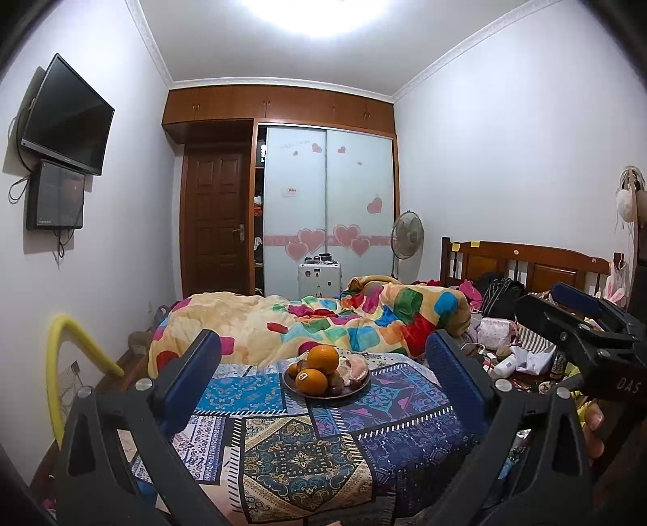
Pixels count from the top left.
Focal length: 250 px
Could you estimate how far the point at <145, 298> is from the camera? Give it in metres.
Around 1.77 metres.
How far does the point at <509, 129> sit from the point at <485, 233>? Give it in metres.
Around 0.75 metres.
Find a wardrobe. Give the pixel, then the depth in metres.
<327, 209>, 2.42 metres
